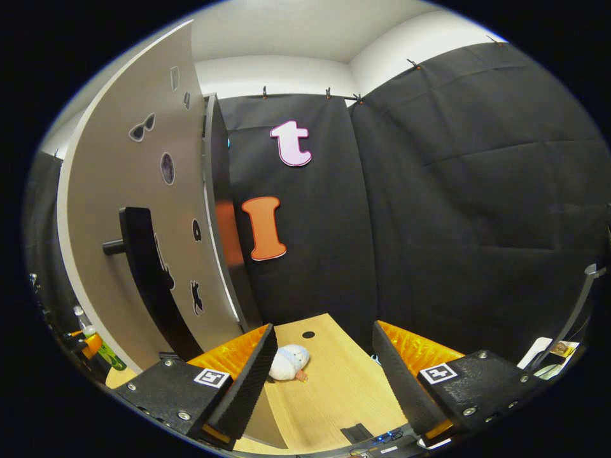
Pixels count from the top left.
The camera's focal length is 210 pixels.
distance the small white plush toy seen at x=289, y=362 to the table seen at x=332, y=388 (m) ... 0.165
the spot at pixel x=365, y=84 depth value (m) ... 1.357
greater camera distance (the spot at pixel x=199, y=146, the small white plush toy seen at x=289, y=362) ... small white plush toy seen at x=289, y=362
